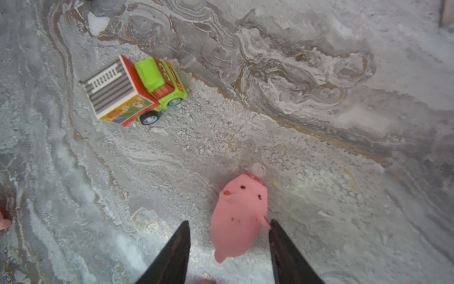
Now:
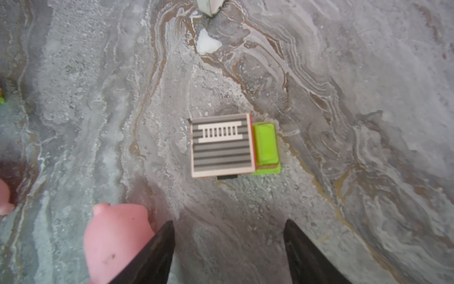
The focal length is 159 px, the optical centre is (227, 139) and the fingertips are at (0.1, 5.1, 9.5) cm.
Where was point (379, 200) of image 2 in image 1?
[272, 80]
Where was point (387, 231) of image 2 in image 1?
[283, 100]
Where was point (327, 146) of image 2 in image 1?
[220, 59]
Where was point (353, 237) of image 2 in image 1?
[260, 117]
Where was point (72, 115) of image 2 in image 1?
[19, 135]
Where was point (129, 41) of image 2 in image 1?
[35, 54]
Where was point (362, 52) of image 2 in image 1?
out of view
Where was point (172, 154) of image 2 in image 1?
[107, 125]
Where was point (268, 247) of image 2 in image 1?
[202, 155]
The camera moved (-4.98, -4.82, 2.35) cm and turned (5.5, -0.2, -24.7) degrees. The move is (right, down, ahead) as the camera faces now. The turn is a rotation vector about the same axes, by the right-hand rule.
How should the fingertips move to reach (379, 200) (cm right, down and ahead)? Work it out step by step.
Match in image 1: (272, 80)
Lens distortion: small
Corrected for the turn = (272, 80) rotated by (-5.5, 0.2, 24.7) degrees = (288, 120)
Shift in x = 288 − 379 = -91 px
Pixels from centre = 288 − 227 = 61 px
Depth = (focal length × move right − pixels from centre × move ahead) ÷ shift = (159 × (-4.98) − 61 × 2.35) ÷ (-91) = (-791.82 − 143.35) ÷ (-91) = -935.17 ÷ (-91) = 10.3 cm
Right of the camera ≈ 9.9 cm
Down from the camera ≈ 3.7 cm
Offset = (right, down, depth) − fingertips = (9.9, 3.7, 10.3) − (0.1, 5.1, 9.5) = (9.8, -1.4, 0.8) cm
If I closed now, would that point be between the fingertips? no
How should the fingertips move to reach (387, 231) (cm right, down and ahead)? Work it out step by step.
Match in image 1: (283, 100)
Lens distortion: small
Corrected for the turn = (283, 100) rotated by (-5.5, 0.2, 24.7) degrees = (291, 142)
Shift in x = 291 − 387 = -96 px
Pixels from centre = 291 − 227 = 64 px
Depth = (focal length × move right − pixels from centre × move ahead) ÷ shift = (159 × (-4.98) − 64 × 2.35) ÷ (-96) = (-791.82 − 150.4) ÷ (-96) = -942.22 ÷ (-96) = 9.8 cm
Right of the camera ≈ 9.9 cm
Down from the camera ≈ 5.3 cm
Offset = (right, down, depth) − fingertips = (9.9, 5.3, 9.8) − (0.1, 5.1, 9.5) = (9.8, 0.2, 0.3) cm
If I closed now, would that point be between the fingertips? no
